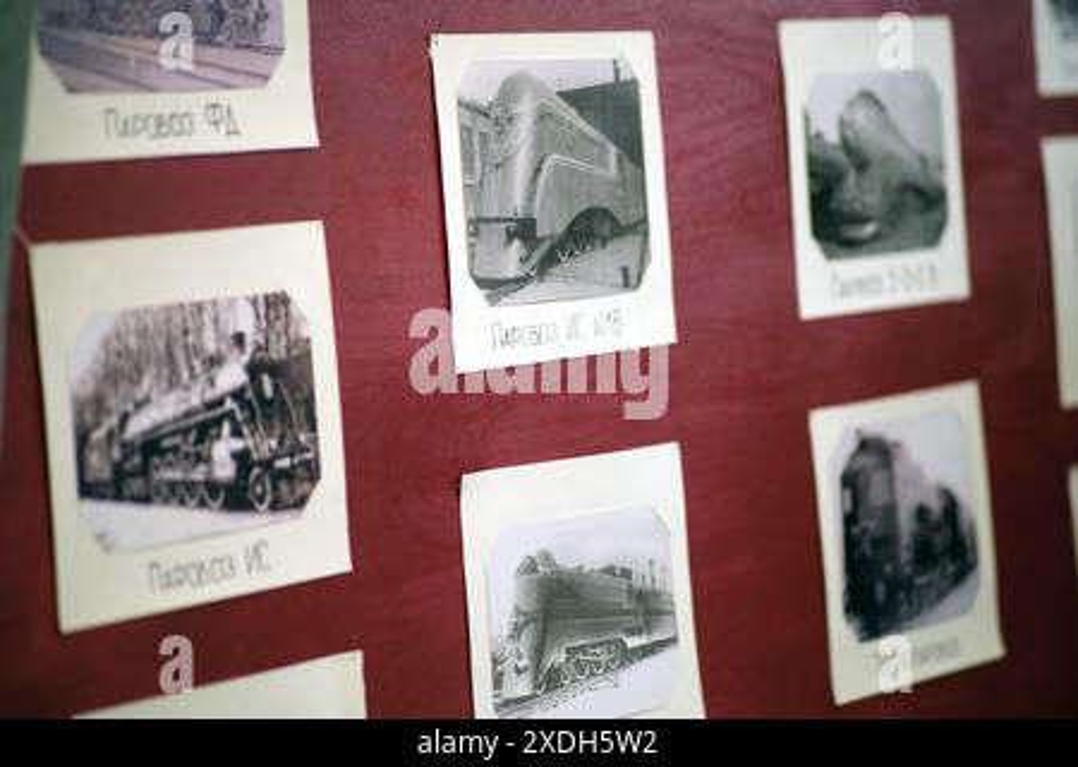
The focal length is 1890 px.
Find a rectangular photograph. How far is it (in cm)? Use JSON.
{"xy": [190, 420], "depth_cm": 72.3}
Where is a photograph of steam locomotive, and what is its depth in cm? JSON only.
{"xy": [195, 418], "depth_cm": 72.4}
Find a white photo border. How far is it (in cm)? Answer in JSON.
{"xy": [185, 281], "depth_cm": 72.1}
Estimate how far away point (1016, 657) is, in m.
0.956
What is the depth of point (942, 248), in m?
0.920
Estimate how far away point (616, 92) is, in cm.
81.3
